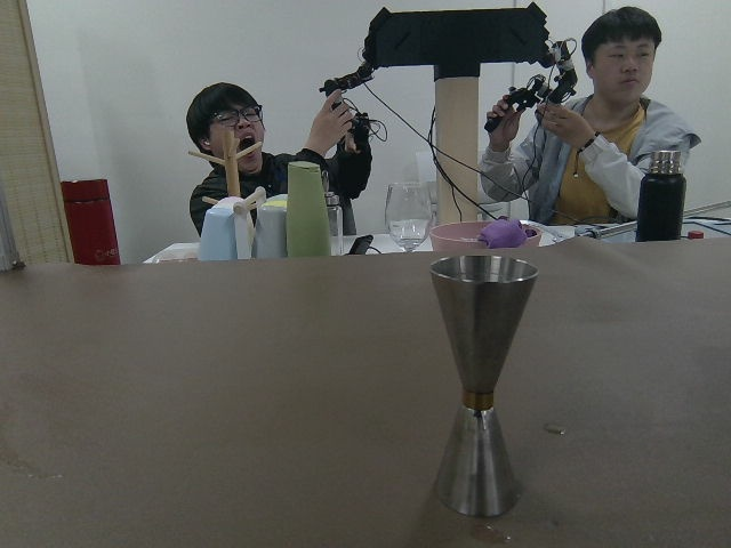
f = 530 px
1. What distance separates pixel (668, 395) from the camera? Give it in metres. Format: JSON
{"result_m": 0.35}
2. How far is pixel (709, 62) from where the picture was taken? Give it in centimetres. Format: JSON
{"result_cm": 258}
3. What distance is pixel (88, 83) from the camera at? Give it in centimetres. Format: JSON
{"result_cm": 244}
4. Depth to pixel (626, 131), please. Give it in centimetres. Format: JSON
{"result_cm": 160}
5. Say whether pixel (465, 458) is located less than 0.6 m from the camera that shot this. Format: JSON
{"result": true}
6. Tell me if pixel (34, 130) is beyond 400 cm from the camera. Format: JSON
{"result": false}
